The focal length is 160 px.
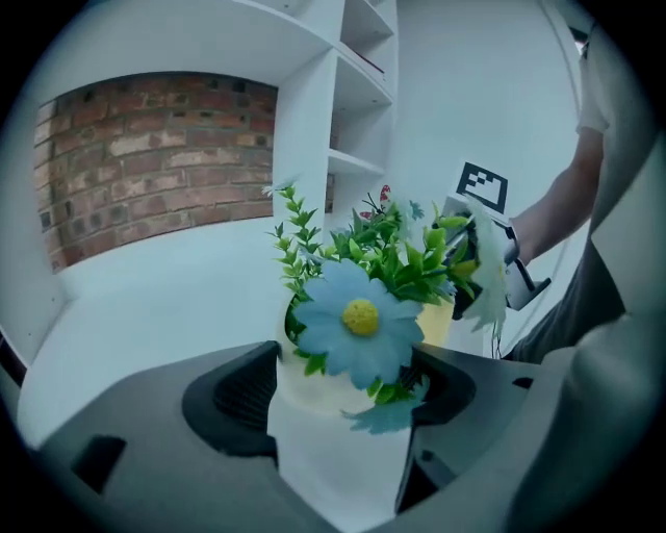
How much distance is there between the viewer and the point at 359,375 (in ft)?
0.204

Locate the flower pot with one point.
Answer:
(313, 394)

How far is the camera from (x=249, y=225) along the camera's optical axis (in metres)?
0.442

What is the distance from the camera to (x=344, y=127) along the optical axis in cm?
49.3

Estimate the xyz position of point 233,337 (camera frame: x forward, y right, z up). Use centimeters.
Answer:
(18.1, -13.6, -9.8)

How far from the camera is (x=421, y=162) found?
380mm

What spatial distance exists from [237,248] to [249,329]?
12.33 inches

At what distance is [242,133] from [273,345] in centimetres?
59.4

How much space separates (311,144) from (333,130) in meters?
0.386

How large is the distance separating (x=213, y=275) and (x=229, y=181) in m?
0.313

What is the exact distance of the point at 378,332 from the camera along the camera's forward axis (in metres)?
0.070

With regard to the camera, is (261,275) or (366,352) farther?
(261,275)

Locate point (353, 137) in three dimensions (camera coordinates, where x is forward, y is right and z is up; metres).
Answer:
(0.489, 0.071, 0.476)

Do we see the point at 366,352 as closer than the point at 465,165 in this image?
Yes

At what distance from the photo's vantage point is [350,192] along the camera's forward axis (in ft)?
1.879

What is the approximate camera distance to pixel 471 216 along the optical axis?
0.384 ft

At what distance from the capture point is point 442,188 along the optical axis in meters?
0.370

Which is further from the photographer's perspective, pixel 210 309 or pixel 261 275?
pixel 261 275
